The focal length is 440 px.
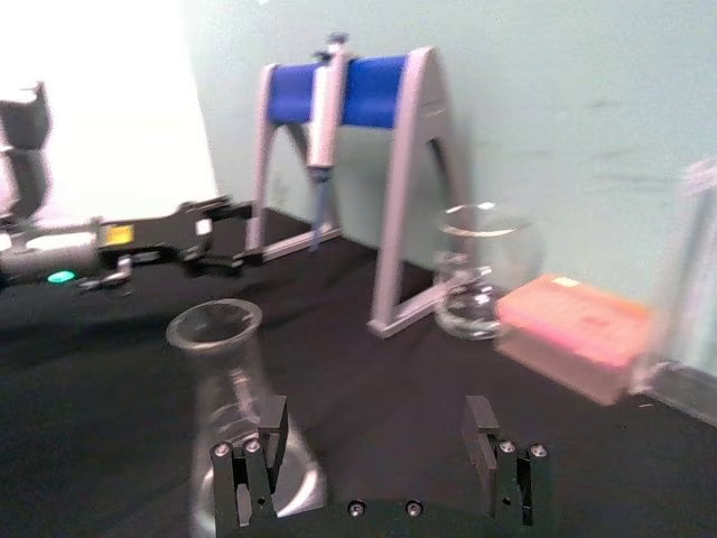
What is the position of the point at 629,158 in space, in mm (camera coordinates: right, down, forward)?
(232, -94, 372)

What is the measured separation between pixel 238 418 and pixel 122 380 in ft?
0.86

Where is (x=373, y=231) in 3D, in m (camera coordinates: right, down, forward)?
(0.028, -0.059, 0.687)

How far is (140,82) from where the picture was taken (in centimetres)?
99.4

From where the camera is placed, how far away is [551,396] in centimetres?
36.9

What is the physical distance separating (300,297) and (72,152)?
0.75 metres

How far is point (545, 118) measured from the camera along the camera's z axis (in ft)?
1.37

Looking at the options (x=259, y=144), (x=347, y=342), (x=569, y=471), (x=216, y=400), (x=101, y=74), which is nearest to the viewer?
(x=216, y=400)

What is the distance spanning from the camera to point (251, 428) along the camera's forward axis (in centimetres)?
23.0

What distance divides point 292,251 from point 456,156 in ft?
1.08

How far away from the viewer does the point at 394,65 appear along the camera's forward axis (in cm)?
42.2

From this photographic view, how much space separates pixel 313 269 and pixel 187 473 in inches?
13.76

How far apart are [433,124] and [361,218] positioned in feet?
0.96

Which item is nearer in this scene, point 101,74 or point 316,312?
point 316,312

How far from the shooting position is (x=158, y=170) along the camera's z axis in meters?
1.08

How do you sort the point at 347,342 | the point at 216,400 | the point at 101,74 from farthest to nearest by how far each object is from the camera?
the point at 101,74 > the point at 347,342 > the point at 216,400

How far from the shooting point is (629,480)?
0.957ft

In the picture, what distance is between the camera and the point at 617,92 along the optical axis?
0.36 m

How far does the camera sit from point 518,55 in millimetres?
418

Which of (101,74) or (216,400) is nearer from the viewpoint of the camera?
(216,400)

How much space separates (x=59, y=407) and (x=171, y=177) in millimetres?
813

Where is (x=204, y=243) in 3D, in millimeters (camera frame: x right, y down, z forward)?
(-144, -24, 420)

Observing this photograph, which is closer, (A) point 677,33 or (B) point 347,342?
(A) point 677,33
